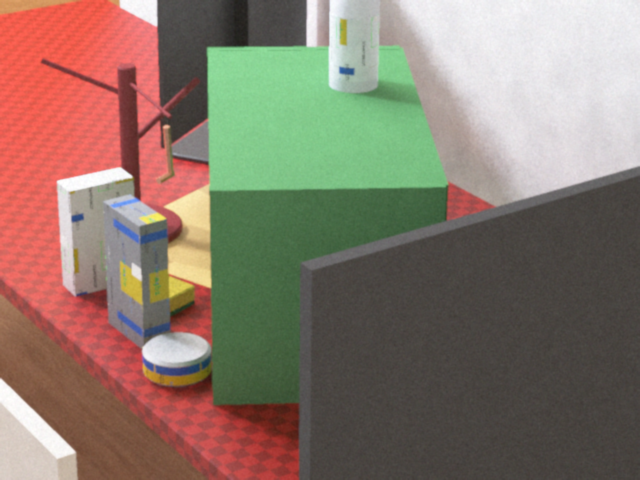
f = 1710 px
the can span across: 0.3 ft.
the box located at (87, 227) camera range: 7.5 ft.
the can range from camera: 6.9 ft.
